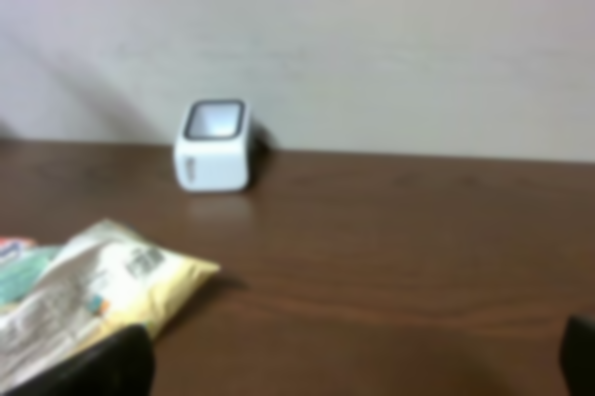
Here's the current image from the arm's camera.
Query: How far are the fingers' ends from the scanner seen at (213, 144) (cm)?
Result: 43.0 centimetres
